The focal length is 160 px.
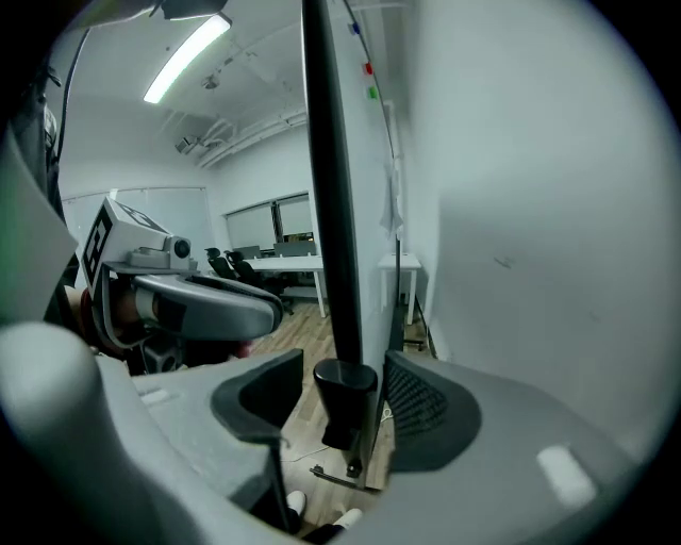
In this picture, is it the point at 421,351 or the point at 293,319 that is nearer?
the point at 421,351

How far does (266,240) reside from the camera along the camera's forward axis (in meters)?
3.276

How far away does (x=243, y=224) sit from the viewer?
3236 mm

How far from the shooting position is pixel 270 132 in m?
2.096

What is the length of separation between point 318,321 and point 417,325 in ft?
4.870

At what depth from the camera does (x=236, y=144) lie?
2194mm

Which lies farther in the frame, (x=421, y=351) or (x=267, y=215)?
(x=267, y=215)

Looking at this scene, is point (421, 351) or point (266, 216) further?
point (266, 216)

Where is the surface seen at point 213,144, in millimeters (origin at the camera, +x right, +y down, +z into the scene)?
(-2572, -2585, 2199)

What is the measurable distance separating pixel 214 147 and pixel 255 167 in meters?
1.019

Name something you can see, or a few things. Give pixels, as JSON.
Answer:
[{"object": "thick black cap", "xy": [343, 399]}]

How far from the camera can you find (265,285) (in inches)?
93.17

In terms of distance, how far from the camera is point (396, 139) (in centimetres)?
204.5

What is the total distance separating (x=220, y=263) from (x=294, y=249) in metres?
1.360

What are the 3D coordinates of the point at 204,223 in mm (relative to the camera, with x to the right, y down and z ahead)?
(-3013, -1096, 2853)

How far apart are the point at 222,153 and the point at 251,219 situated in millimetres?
1521

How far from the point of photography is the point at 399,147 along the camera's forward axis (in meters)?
2.085

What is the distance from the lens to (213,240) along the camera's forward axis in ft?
10.180
